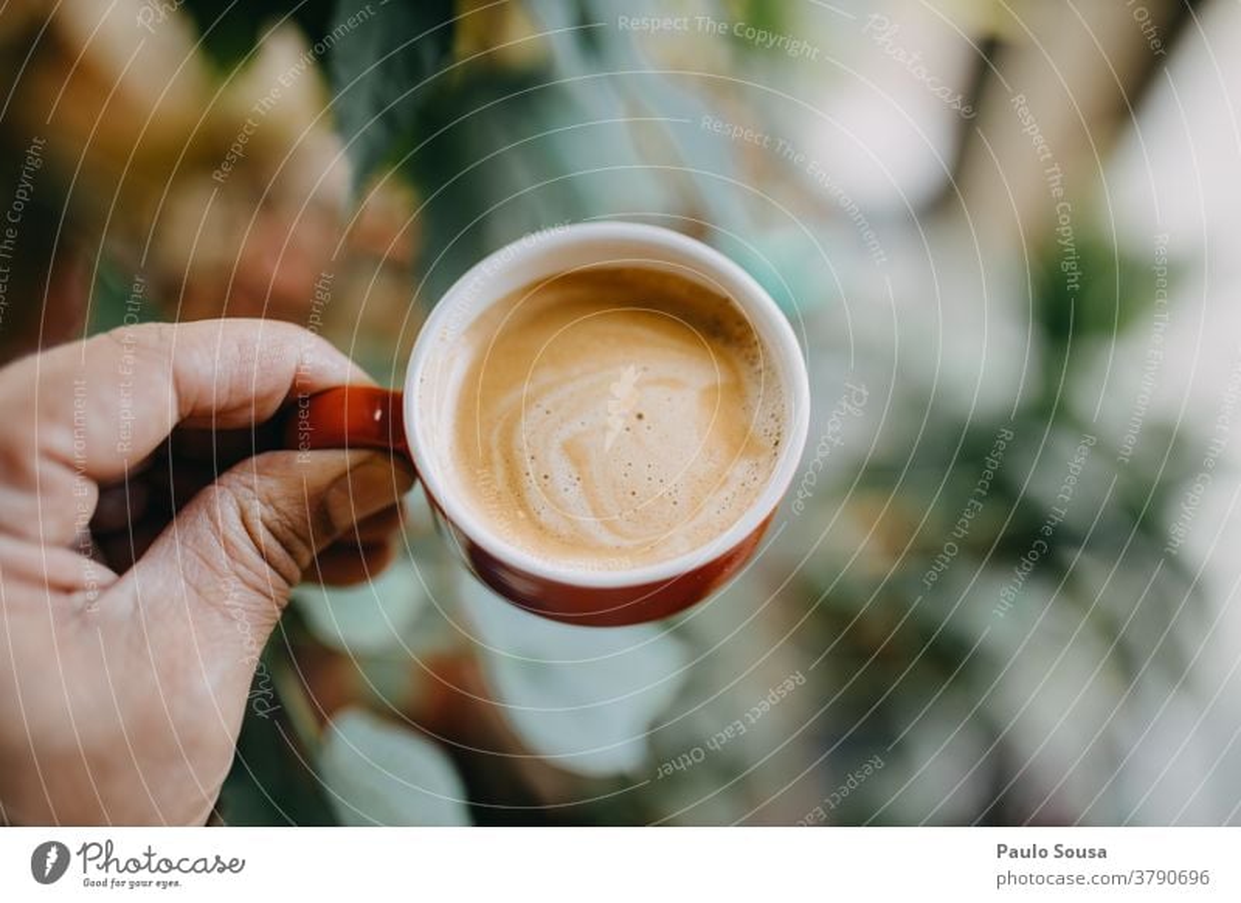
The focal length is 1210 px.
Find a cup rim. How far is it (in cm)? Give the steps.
Pixel: (714, 270)
Edge pixels: (410, 453), (801, 354)
Apparent size = √((801 - 410)² + (453 - 354)²) = 403 px
Physical size ≈ 6.4 cm
Distance from the camera = focal length · physical size / apparent size = 1210 · 6.4 / 403 = 19.2 cm
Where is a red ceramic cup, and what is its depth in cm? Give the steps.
Pixel: (435, 422)
Edge pixels: (300, 404), (802, 446)
Apparent size = √((802 - 300)² + (446 - 404)²) = 504 px
Physical size ≈ 8.2 cm
Distance from the camera = focal length · physical size / apparent size = 1210 · 8.2 / 504 = 19.7 cm
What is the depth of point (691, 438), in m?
0.20
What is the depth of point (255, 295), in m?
0.22
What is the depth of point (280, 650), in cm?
21.9
